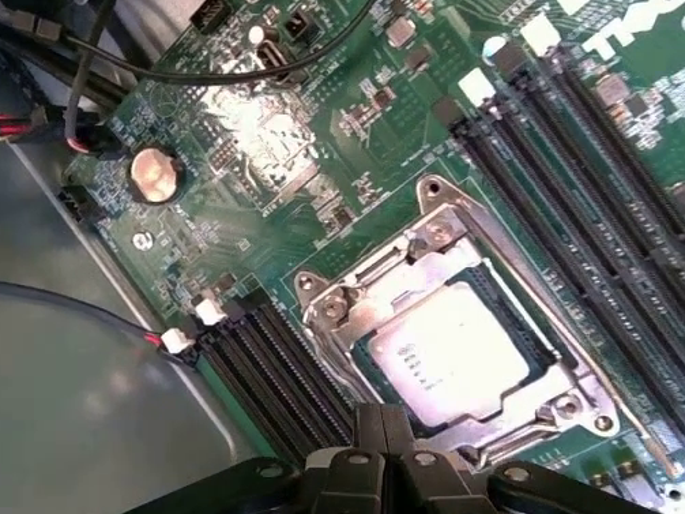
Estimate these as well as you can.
- which farther the surface at (552, 160) or the surface at (191, 447): surface at (191, 447)
- range to the surface at (436, 326) (cm): 17.5
- the surface at (123, 38) camera range (cm): 21.4
